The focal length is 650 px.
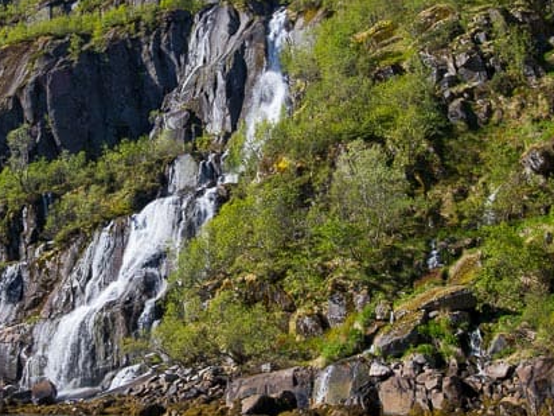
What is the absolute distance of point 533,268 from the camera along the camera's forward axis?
3622 centimetres

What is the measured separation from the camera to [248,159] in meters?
69.7

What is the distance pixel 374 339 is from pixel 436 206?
1489cm

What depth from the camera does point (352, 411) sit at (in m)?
34.0

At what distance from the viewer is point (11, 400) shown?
4925 centimetres

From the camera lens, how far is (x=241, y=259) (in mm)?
54117

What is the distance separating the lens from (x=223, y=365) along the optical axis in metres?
44.5

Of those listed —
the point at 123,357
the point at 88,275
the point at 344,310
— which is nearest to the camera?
the point at 344,310

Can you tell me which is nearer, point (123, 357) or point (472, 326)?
point (472, 326)

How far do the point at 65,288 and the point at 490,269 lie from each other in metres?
42.0

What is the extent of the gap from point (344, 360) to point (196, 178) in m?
45.7

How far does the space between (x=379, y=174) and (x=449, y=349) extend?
1611cm

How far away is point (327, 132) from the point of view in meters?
60.0

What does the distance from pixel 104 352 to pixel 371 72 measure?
3811 cm

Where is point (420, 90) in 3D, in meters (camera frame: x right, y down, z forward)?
(12.11, -10.15, 57.41)

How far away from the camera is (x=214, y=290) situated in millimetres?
52248

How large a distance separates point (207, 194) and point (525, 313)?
3582cm

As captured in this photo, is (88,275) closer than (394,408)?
No

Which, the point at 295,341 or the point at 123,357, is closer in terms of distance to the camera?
the point at 295,341

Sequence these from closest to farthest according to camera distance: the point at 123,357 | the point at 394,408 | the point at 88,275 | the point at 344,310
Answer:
the point at 394,408 < the point at 344,310 < the point at 123,357 < the point at 88,275

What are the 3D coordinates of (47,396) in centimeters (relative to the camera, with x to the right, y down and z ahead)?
(-1783, 1467, 4942)

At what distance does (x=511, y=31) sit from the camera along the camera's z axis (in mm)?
59250

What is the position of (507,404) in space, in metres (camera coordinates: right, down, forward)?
(9.54, 8.20, 29.94)
